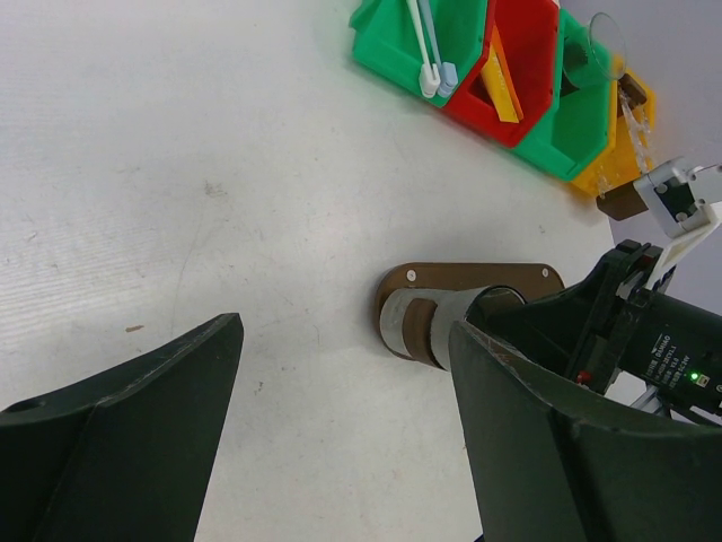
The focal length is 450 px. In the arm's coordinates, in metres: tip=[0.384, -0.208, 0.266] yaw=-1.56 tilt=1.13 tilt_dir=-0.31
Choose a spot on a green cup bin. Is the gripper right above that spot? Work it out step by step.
Green cup bin: pixel (385, 44)
Where the gripper would land: (184, 335)
Error right in the image ≈ 0.156 m
Error up in the image ≈ 0.285 m
Image right, in the arm's axes = (cos(yaw), sin(yaw)) = (cos(-1.56), sin(-1.56)) = (0.011, -1.000)
Image up, in the arm's axes = (-sin(yaw), cos(yaw)) = (1.000, 0.011)
Move = error right × image right + error up × image up = 0.156 × (0.011, -1.000) + 0.285 × (1.000, 0.011) = (0.287, -0.153) m
Target = tip + move = (0.384, -0.208) + (0.287, -0.153) = (0.671, -0.361) m
Length of the move = √(0.287² + (-0.153)²) = 0.325 m
Lined up (within 0.02 m)? 0.325 ≥ 0.02, so no
